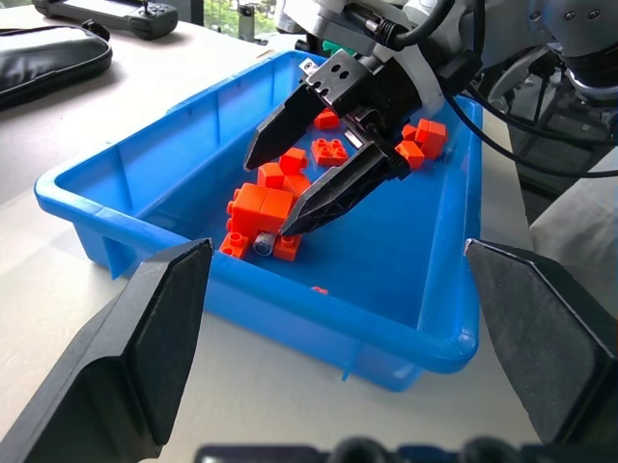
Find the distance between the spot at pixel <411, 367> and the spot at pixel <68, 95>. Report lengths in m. 0.453
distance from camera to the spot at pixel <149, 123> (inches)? 9.9
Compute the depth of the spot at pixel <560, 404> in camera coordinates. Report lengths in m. 0.066
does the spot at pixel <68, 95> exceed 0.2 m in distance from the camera Yes.
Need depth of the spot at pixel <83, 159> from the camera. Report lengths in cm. 21.4
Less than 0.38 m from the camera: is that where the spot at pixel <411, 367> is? Yes.
